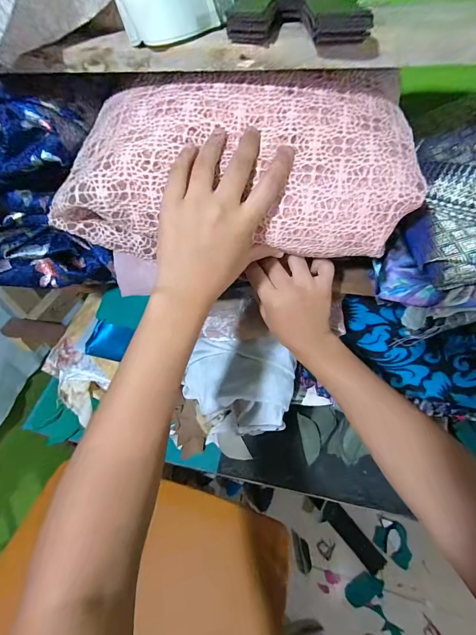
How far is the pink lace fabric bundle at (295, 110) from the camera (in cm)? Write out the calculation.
Opposite edges: (56, 192), (426, 190)
True span ≈ 33.7 cm
Span in the image = sqrt((426 - 56)^2 + (192 - 190)^2) = 370 px
Focal length ≈ 320 px
Depth = focal length * true span / span in the image = 320 * 33.7 / 370 = 29.1 cm
